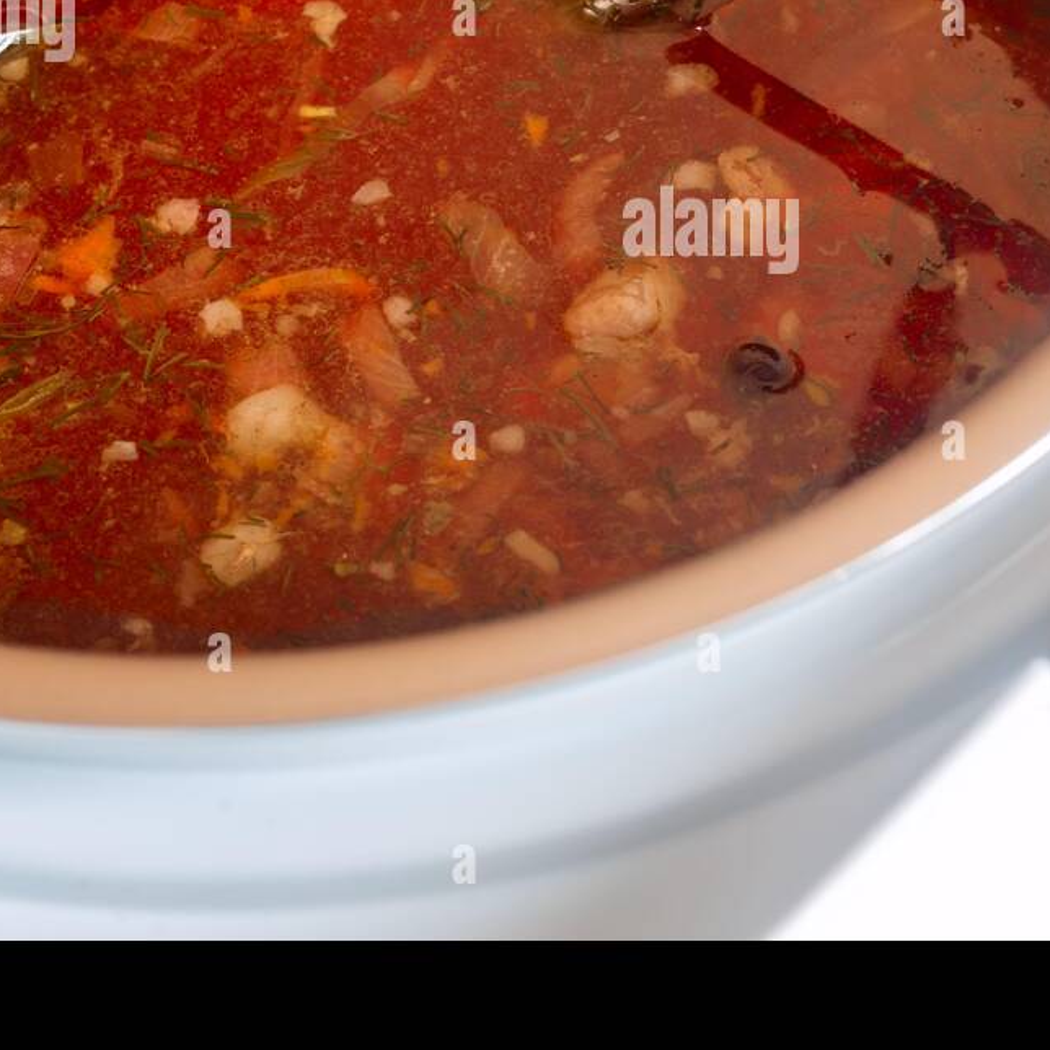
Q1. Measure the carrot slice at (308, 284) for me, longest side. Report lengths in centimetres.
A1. 1.8 cm.

